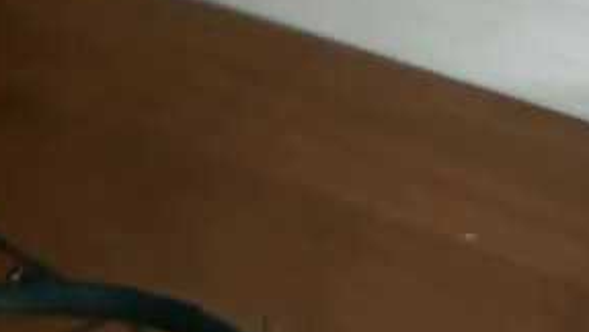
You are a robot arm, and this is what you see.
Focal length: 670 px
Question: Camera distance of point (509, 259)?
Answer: 22.2in

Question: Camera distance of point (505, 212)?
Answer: 22.9in

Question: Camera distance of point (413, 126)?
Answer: 24.1in

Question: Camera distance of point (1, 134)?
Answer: 23.2in

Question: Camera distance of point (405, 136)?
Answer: 23.9in

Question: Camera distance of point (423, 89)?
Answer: 24.7in

